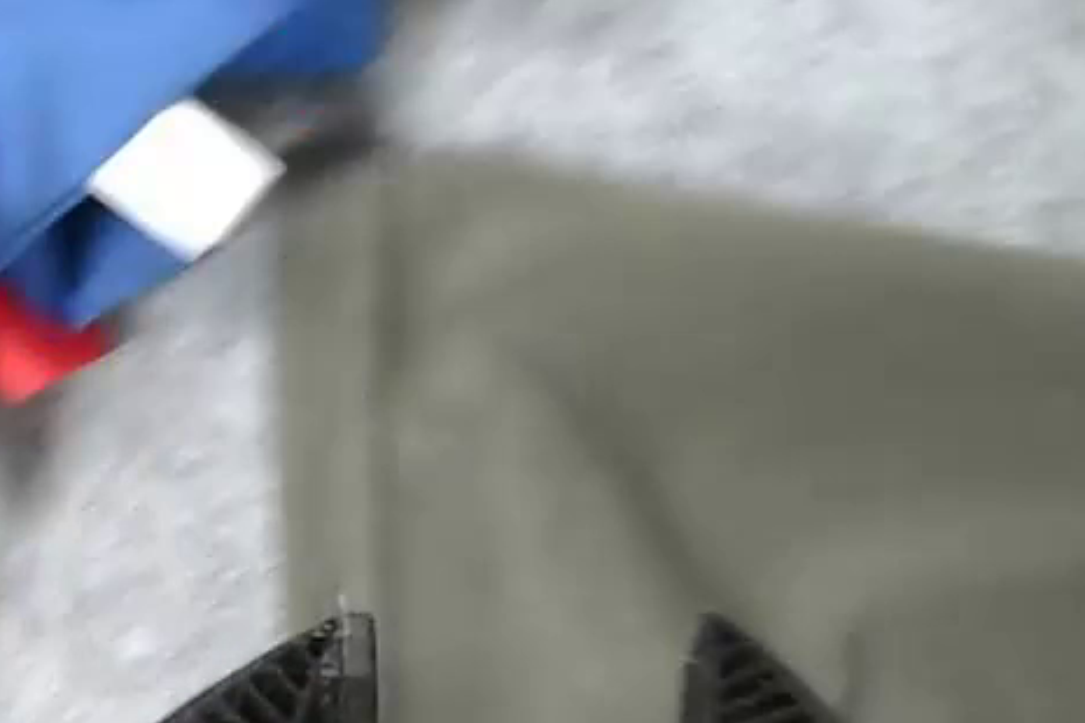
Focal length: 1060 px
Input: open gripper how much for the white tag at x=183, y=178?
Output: 1.6 cm
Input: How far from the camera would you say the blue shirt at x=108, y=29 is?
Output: 12.0 cm
